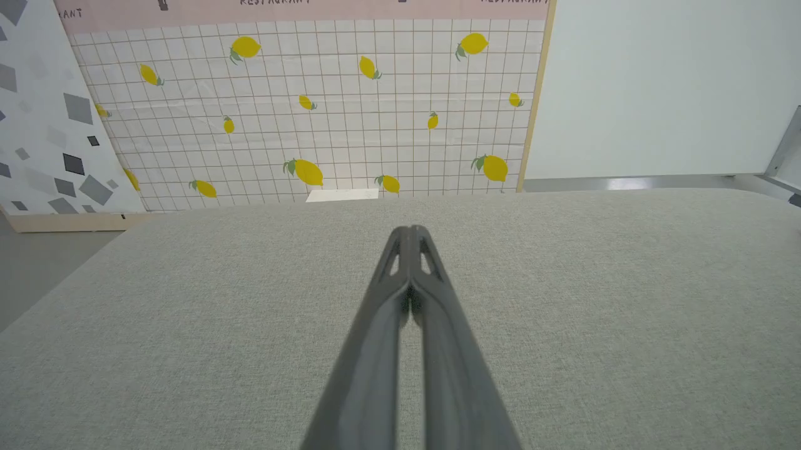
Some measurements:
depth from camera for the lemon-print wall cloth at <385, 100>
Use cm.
88.4
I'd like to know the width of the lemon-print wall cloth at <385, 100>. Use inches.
18.6
